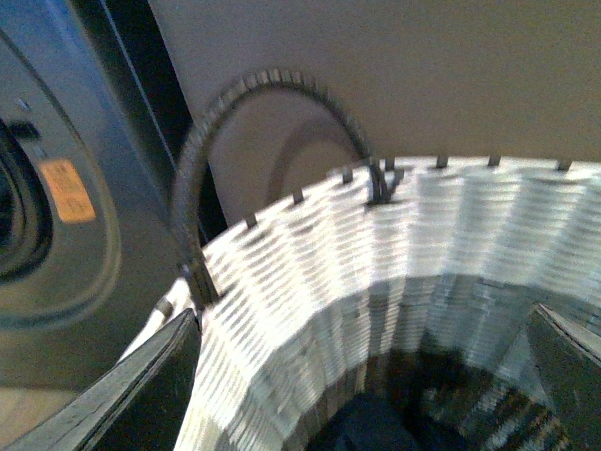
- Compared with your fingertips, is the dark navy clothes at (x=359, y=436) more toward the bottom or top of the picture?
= bottom
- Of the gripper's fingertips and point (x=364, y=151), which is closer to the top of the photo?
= point (x=364, y=151)
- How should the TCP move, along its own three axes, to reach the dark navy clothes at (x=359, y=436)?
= 0.031 m right / 0.315 m down / 0.164 m forward
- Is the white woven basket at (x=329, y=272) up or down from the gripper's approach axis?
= down
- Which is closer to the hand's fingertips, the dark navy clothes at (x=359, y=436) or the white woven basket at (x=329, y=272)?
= white woven basket
